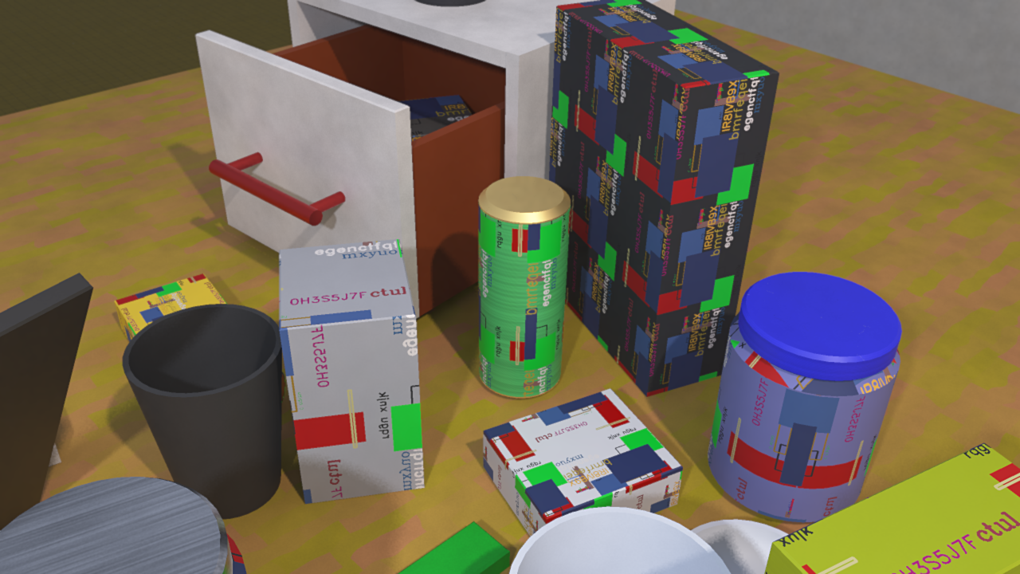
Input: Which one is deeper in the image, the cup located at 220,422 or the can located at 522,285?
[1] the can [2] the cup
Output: [1] the can
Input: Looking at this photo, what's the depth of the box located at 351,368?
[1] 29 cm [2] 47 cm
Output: [2] 47 cm
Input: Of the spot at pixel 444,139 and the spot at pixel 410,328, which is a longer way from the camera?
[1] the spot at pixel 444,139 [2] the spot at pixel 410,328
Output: [1] the spot at pixel 444,139
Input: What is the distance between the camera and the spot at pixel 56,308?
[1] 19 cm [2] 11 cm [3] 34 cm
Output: [3] 34 cm
